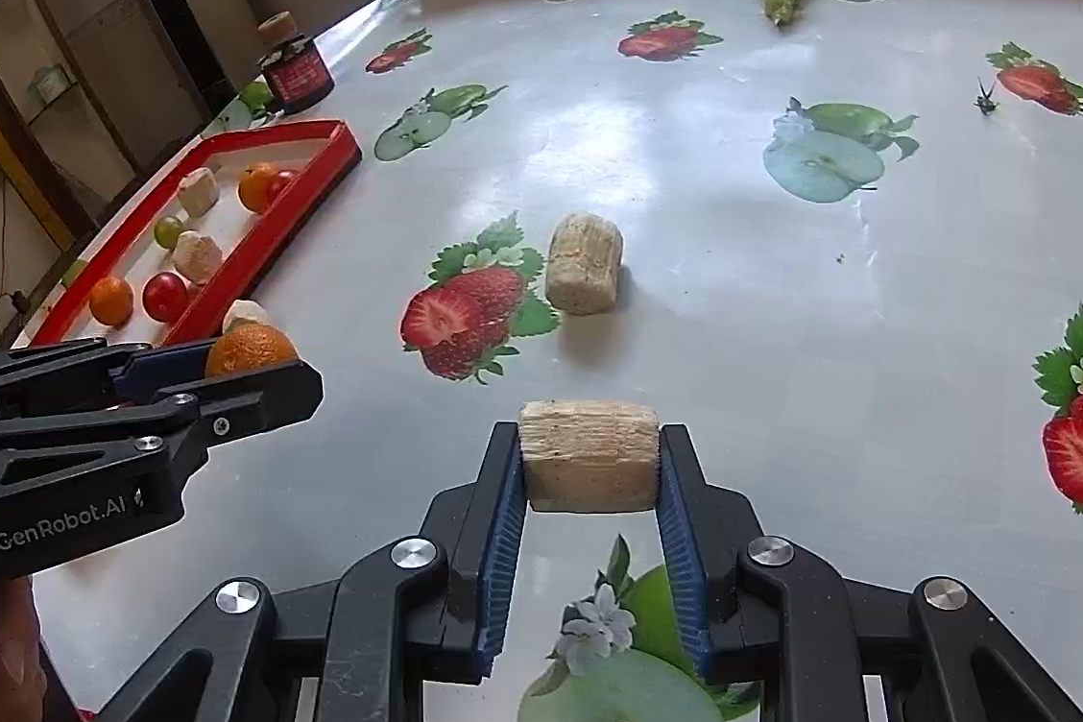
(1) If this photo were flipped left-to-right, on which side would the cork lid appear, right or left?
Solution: right
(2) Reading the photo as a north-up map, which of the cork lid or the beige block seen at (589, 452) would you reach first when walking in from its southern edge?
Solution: the beige block
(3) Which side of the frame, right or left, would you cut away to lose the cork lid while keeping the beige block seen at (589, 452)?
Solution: left
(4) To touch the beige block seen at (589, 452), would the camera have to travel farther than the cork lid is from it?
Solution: no
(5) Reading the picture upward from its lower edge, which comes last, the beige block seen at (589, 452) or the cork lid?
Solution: the cork lid
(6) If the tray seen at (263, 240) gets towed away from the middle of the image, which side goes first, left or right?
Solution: left
